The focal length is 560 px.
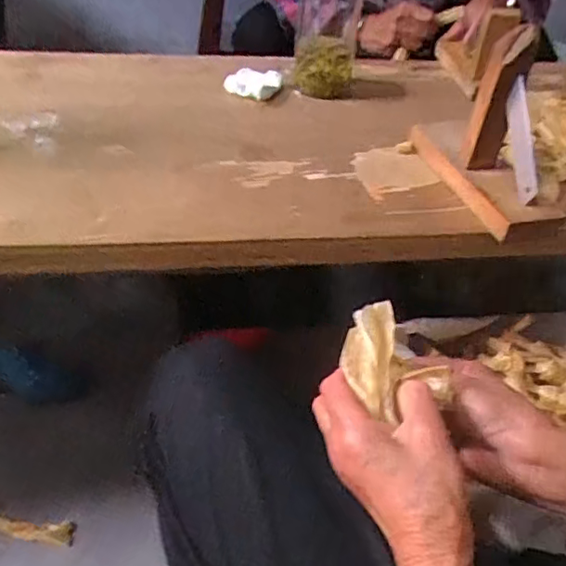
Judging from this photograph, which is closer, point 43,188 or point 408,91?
point 43,188

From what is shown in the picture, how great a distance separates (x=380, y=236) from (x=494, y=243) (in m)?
0.10

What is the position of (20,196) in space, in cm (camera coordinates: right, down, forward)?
(-21.7, -7.2, 45.9)

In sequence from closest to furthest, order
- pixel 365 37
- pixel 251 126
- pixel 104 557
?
pixel 251 126 → pixel 104 557 → pixel 365 37

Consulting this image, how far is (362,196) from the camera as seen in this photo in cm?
49.8

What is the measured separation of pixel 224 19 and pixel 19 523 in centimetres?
126.7

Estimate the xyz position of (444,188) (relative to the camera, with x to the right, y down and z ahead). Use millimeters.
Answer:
(150, -87, 513)

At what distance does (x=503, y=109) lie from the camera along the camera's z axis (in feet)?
1.66

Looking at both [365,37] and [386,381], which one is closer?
[386,381]

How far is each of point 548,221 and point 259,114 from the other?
308 mm

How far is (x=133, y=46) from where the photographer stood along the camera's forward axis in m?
1.67

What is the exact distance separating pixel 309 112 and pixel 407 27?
305 millimetres

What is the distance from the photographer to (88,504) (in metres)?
0.72

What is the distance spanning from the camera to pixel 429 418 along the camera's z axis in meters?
0.31

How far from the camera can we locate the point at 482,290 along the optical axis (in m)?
0.68

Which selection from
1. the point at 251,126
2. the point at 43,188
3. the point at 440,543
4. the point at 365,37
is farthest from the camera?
the point at 365,37

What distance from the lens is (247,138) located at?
56.3 centimetres

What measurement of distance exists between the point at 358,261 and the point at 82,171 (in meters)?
0.26

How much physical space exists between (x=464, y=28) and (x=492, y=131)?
0.37 metres

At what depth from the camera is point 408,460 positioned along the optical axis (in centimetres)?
29.8

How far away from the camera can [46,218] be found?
0.44 m

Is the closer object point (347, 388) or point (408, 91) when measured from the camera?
point (347, 388)

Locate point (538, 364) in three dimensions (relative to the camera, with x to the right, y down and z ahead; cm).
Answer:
(25.0, 7.9, 54.3)
